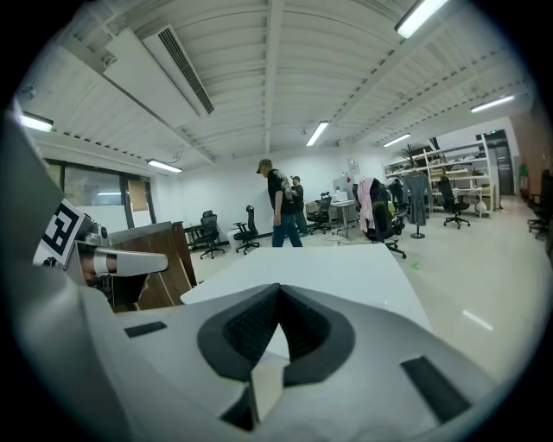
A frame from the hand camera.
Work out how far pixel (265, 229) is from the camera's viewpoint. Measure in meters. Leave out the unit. 4.20
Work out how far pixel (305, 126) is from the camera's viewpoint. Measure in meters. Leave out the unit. 2.93
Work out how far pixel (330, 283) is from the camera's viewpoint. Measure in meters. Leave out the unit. 0.40
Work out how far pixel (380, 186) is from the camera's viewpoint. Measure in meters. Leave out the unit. 1.31
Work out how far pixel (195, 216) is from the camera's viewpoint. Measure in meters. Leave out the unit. 3.93
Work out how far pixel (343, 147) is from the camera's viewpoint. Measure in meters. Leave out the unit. 4.00
